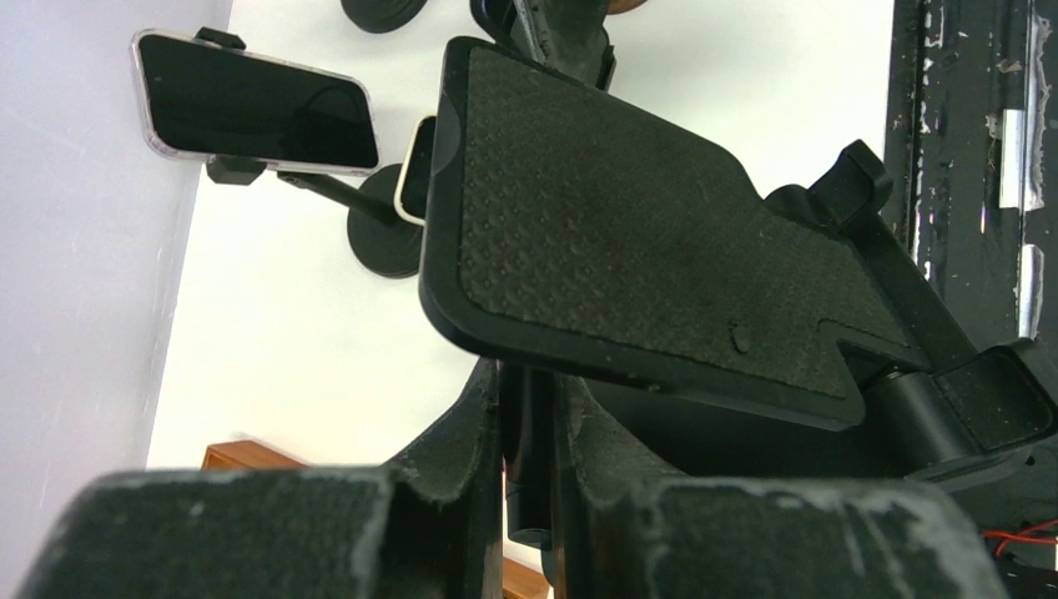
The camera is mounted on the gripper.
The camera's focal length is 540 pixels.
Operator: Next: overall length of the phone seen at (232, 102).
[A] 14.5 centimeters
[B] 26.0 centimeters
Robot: [A]
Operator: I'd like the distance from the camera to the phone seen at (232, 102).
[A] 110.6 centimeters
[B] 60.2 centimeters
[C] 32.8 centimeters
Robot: [C]
